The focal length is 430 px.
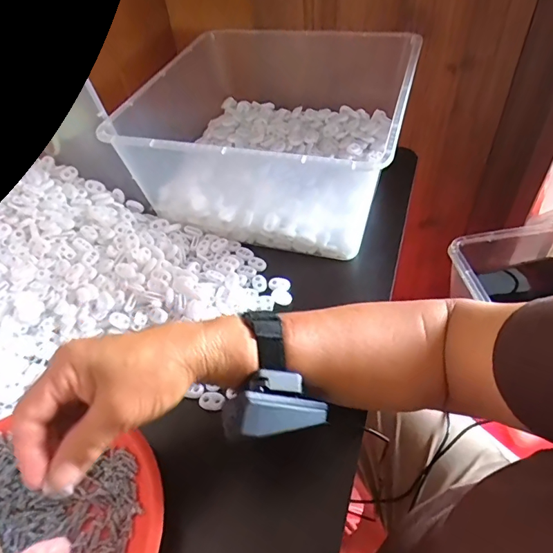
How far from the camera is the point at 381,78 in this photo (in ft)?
1.854

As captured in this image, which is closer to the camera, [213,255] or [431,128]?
[213,255]

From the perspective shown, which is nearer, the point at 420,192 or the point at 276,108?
the point at 276,108

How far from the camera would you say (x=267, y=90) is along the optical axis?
2.092ft

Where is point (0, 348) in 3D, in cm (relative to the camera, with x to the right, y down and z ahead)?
(-26.0, 6.8, 40.9)

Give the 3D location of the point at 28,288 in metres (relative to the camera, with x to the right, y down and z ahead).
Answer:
(-0.248, 0.012, 0.434)

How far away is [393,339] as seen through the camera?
32.6 centimetres

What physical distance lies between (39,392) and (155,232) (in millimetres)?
274

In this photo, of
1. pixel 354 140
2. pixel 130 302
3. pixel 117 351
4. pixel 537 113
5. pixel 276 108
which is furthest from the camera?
pixel 537 113

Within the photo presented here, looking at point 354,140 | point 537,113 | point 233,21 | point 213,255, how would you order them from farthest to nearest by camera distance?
point 537,113 > point 233,21 > point 354,140 > point 213,255

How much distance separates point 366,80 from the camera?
22.65 inches

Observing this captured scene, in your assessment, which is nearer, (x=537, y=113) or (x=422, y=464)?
(x=422, y=464)

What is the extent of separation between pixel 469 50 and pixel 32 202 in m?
0.609

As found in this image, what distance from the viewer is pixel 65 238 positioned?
0.473m

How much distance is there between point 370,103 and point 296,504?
1.636 feet

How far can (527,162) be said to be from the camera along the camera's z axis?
1181mm

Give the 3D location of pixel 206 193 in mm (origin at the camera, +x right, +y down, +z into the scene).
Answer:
(-86, -102, 531)

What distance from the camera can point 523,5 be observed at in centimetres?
51.7

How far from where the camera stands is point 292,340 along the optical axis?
31.2 centimetres

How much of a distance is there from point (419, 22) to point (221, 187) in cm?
34.5

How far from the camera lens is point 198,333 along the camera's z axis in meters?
0.293

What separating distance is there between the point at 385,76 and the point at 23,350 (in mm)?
533

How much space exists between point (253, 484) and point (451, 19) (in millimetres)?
599
